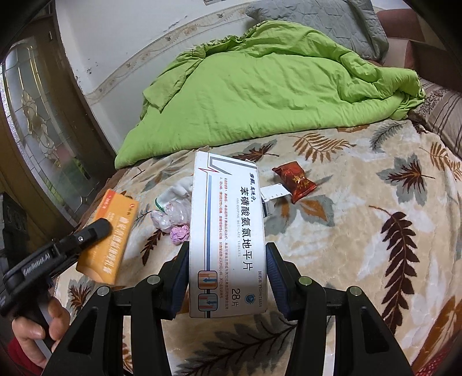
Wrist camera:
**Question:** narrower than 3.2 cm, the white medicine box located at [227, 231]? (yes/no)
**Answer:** no

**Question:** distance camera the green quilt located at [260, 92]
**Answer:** Estimated at 0.490 m.

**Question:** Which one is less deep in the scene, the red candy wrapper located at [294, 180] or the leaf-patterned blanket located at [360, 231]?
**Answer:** Going with the leaf-patterned blanket.

